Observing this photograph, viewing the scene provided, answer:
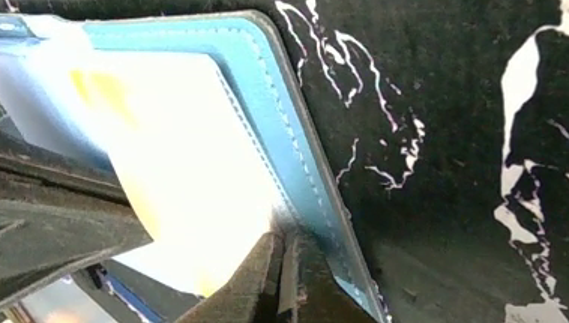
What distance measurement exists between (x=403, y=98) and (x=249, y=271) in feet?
0.131

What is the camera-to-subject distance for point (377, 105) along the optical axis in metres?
0.109

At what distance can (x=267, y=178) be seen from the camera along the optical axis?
0.140 metres

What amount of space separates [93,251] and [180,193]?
0.132ft

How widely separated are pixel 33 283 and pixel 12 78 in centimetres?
6.9

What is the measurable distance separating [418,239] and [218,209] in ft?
0.195

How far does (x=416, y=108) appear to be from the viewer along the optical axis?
0.336 ft

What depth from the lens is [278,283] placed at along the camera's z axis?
11.1 centimetres

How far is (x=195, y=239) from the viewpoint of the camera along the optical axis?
0.606ft

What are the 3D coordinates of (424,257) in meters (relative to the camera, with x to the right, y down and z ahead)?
(0.027, 0.019, 0.126)

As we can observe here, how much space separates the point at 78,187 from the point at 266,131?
0.257ft

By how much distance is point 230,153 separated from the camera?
14.5 centimetres

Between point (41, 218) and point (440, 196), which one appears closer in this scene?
point (440, 196)

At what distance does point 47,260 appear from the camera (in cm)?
19.6

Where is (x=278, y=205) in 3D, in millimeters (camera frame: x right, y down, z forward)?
(-1, 10, 145)

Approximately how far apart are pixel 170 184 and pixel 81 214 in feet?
0.096

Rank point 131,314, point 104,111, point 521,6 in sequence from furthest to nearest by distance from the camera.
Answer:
point 131,314
point 104,111
point 521,6

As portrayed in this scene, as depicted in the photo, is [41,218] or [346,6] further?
[41,218]

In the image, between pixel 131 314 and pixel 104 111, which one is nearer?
pixel 104 111

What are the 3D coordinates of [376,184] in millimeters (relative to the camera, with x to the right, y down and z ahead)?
(17, 4, 122)

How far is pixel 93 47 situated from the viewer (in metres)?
0.167

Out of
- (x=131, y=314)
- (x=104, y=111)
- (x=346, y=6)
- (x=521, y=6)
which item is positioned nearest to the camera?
(x=521, y=6)

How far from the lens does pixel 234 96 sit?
13.2cm
